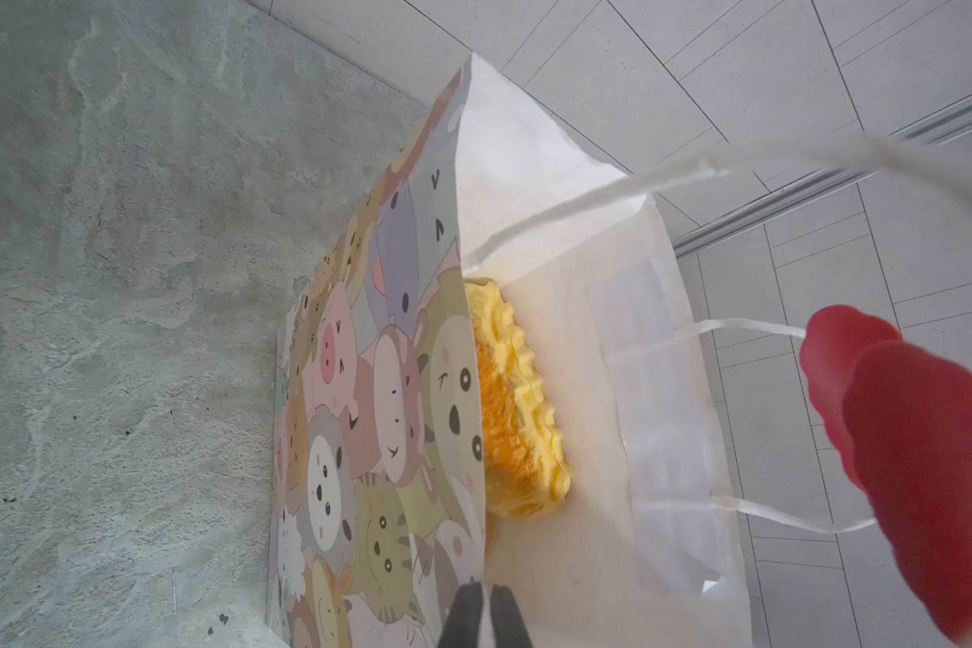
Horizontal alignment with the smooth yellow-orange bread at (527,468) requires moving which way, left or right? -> right
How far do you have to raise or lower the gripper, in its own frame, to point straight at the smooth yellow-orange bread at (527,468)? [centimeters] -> down: 6.2
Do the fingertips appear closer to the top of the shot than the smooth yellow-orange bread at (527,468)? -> no
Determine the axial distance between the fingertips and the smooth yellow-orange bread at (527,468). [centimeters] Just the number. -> 11.9
